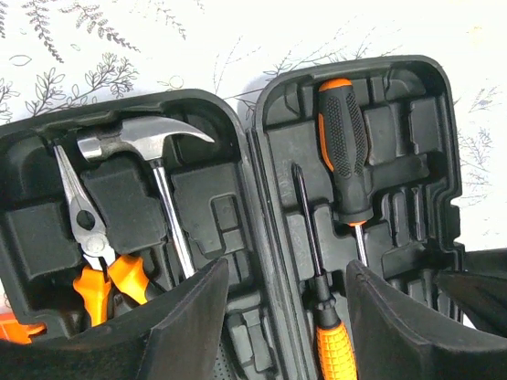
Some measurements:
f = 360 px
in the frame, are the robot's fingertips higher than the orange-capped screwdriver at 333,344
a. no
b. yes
b
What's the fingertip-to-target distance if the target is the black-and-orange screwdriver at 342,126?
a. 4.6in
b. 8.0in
a
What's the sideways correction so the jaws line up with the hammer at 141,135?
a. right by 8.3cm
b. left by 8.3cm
b
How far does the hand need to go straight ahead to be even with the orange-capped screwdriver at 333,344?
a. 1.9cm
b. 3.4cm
a
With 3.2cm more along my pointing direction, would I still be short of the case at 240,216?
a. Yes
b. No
a
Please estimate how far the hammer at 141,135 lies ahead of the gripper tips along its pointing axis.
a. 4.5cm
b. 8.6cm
b
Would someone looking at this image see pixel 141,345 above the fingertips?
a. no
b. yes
a
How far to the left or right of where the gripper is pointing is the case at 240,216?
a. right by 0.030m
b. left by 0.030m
b
